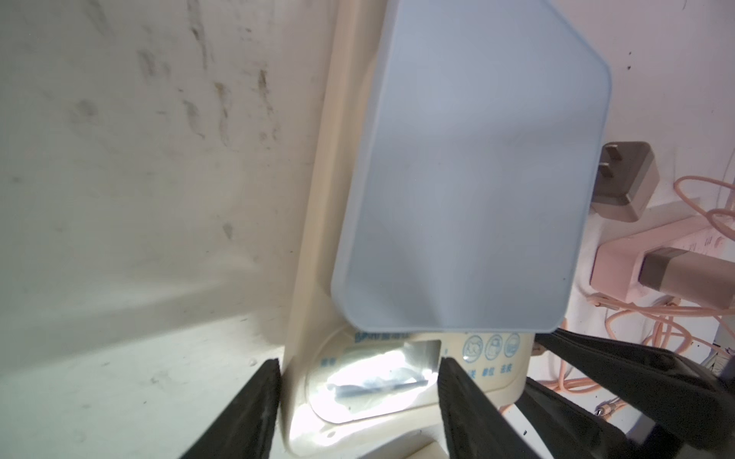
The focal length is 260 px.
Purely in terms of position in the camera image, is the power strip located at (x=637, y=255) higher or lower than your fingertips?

higher

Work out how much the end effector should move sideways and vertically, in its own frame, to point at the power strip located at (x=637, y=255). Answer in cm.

right by 22.0 cm, down by 2.5 cm

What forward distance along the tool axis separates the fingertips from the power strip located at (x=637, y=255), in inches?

~4.4 in

